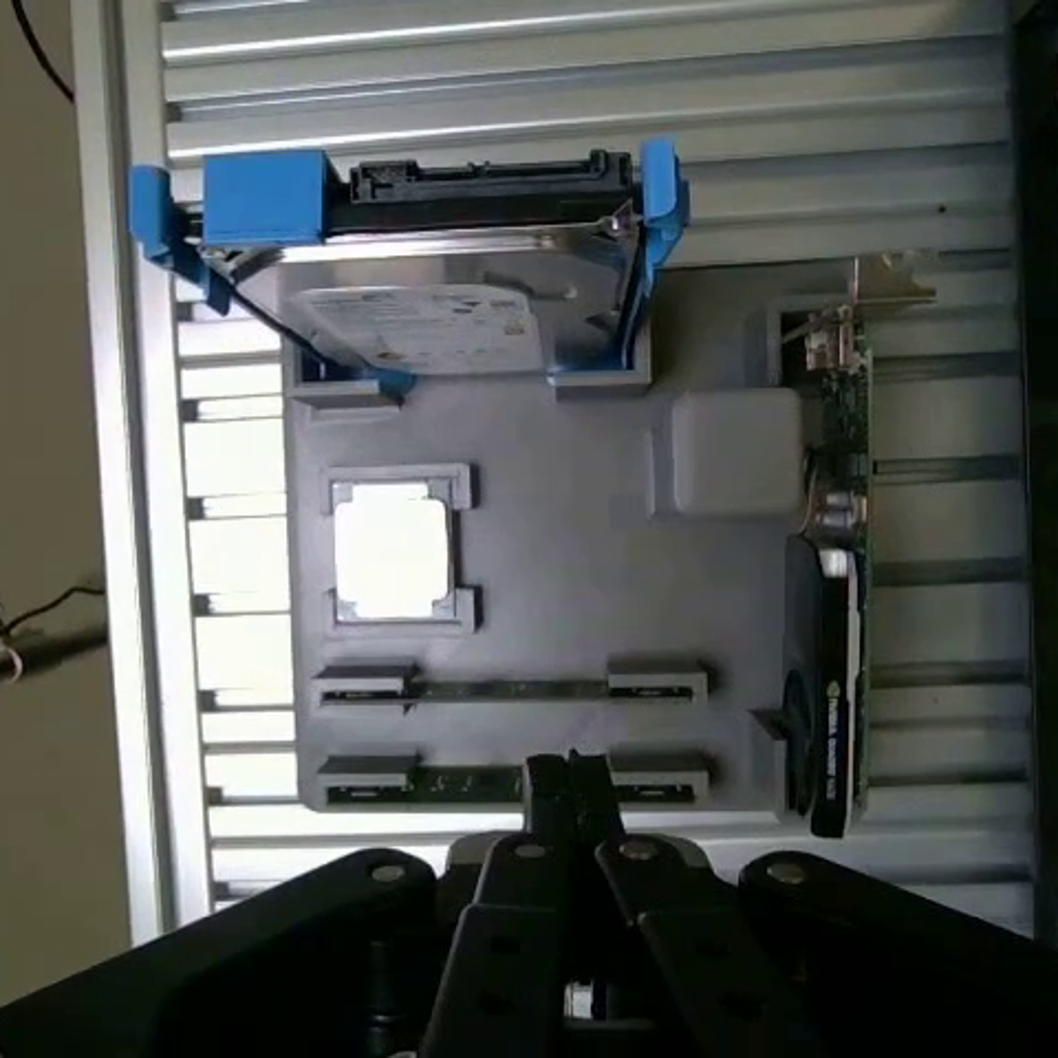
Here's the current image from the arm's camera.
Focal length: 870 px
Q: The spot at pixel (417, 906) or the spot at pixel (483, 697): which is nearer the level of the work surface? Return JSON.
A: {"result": "spot at pixel (483, 697)"}
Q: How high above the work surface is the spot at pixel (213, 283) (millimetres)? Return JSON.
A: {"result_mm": 137}
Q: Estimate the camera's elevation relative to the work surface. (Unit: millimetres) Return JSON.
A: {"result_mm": 344}
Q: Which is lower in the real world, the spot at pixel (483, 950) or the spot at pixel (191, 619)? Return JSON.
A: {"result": "spot at pixel (191, 619)"}
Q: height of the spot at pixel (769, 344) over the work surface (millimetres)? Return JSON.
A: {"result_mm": 47}
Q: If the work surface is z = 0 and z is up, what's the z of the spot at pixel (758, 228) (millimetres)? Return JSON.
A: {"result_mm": 0}
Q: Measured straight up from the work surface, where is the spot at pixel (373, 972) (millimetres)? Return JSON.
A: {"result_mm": 249}
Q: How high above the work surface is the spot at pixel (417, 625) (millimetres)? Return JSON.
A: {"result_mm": 18}
